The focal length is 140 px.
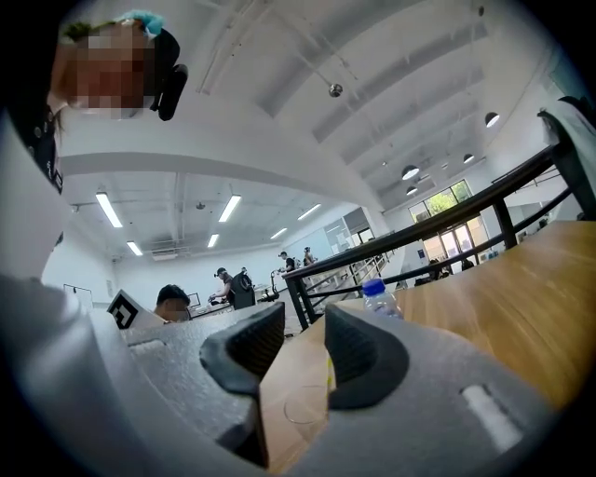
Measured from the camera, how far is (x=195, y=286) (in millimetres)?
4810

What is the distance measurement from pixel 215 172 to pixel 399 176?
24.038 feet

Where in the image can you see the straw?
(329, 372)

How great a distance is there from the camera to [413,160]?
4.66 meters

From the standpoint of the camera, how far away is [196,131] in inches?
43.49

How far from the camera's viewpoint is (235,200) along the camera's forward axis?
310.5cm

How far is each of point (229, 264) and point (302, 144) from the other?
18.324ft

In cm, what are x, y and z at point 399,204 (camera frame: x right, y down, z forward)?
(483.5, -152.3, 590.0)

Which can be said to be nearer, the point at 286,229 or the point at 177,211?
the point at 177,211

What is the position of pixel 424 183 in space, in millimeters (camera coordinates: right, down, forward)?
(5687, -2382, 4993)

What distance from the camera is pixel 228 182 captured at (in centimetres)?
341.3

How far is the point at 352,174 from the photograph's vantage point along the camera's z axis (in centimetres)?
443.4

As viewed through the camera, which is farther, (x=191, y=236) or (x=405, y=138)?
(x=191, y=236)

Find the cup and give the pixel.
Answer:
(300, 407)

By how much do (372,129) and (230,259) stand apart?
285.07 inches

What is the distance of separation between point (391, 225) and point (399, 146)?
3.54 m

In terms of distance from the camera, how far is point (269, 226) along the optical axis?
6.48 m

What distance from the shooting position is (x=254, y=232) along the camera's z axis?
634.7 cm

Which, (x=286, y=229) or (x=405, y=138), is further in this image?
(x=286, y=229)
